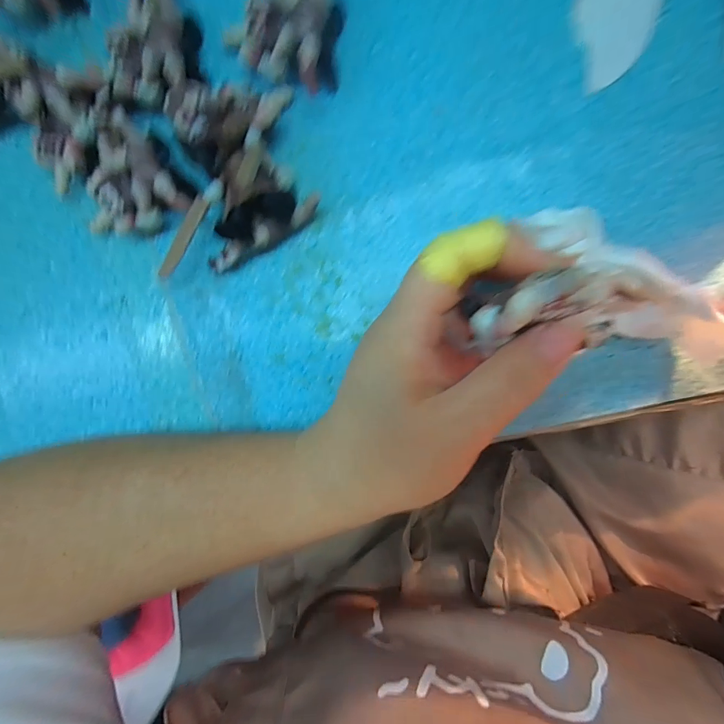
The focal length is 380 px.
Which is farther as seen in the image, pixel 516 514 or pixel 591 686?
pixel 516 514

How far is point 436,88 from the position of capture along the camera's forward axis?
0.616ft

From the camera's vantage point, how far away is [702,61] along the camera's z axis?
173 mm

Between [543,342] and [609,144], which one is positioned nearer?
[543,342]

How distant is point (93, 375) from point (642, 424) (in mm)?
389

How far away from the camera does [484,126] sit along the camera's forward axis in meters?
0.186

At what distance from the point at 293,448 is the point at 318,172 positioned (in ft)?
0.460

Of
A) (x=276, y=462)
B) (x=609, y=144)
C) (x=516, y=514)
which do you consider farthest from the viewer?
(x=516, y=514)

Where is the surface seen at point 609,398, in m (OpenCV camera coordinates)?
(0.124, 0.018, 0.190)

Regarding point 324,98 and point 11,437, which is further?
point 11,437

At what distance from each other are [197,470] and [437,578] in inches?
8.81

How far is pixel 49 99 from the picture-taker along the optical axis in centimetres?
17.6

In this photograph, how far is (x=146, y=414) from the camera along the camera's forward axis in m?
0.217

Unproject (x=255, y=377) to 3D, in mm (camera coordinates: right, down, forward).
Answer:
(-59, 8, 209)

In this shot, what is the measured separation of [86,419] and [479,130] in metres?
0.266

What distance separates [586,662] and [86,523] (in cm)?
24.4

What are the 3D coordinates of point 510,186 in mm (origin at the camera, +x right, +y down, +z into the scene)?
(73, -87, 187)

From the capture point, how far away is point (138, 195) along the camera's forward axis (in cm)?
18.2

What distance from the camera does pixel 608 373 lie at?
0.624ft

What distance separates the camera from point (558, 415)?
0.635ft

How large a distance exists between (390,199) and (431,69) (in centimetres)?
6.5

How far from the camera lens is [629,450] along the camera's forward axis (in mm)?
312

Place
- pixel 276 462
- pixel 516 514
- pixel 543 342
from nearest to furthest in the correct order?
pixel 543 342, pixel 276 462, pixel 516 514
